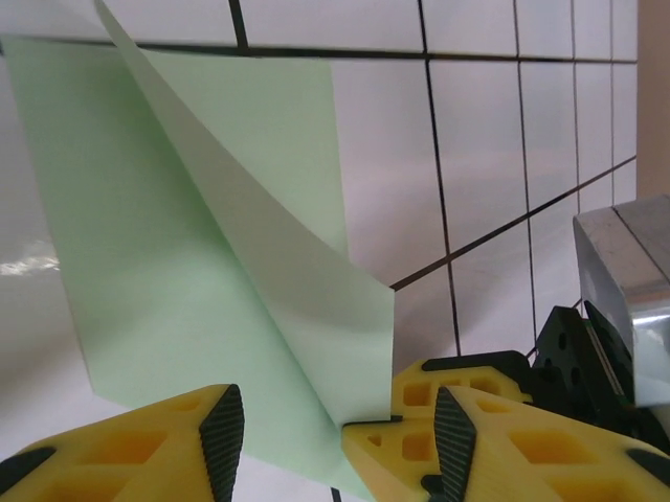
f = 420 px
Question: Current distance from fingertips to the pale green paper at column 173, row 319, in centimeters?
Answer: 5.8

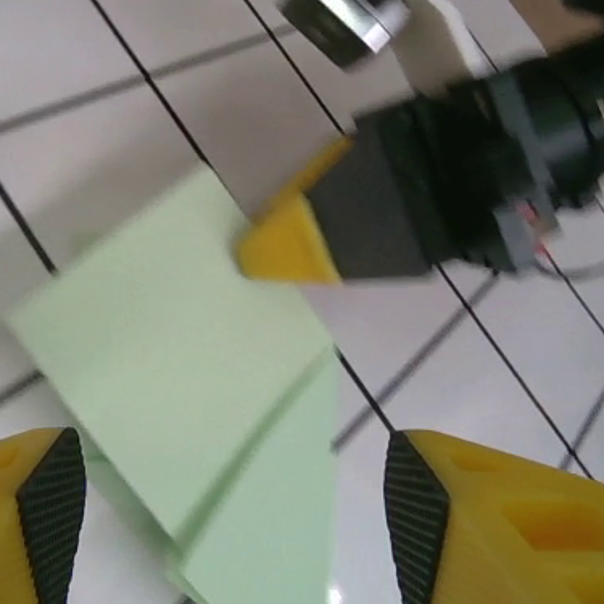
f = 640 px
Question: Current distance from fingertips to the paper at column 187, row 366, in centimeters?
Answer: 13.4

